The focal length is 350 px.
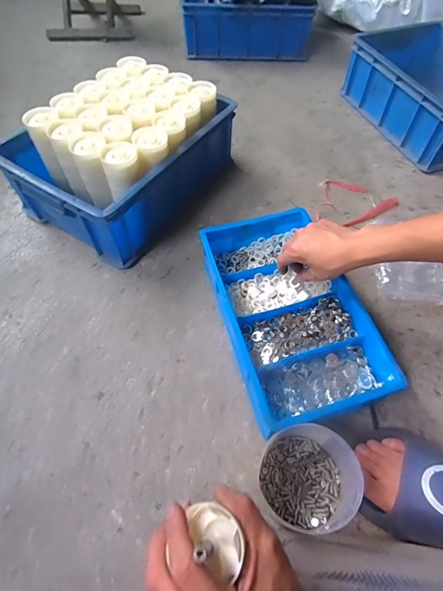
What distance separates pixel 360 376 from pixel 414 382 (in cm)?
10.1

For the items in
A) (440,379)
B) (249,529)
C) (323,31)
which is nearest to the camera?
(249,529)

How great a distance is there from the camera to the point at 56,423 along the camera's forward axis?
525mm

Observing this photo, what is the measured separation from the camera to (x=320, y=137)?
2.937ft

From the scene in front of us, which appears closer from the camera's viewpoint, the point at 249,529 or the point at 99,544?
the point at 249,529

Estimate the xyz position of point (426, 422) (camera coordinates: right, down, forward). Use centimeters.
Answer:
(30.3, 18.6, 51.6)

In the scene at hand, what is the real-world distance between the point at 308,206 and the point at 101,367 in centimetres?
52.2

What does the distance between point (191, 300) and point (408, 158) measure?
65.8 centimetres

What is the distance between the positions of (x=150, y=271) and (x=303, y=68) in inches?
36.41

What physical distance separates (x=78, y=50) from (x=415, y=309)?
129.5 cm

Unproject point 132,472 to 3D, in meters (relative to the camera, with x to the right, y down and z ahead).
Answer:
(-0.121, 0.240, 0.490)

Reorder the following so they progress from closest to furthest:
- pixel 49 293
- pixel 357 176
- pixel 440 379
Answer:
pixel 440 379, pixel 49 293, pixel 357 176

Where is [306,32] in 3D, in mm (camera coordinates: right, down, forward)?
(264, -815, 1072)

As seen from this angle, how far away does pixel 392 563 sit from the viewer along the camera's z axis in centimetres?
37.9

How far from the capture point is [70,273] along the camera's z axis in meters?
0.67

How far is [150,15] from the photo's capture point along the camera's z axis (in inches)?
53.55

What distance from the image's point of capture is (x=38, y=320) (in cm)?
61.9

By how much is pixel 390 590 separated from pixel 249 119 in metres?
0.96

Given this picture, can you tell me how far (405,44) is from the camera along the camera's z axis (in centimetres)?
91.2

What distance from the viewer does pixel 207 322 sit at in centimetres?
61.4

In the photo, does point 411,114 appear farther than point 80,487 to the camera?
Yes

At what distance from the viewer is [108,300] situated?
633mm

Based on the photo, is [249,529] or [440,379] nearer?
[249,529]
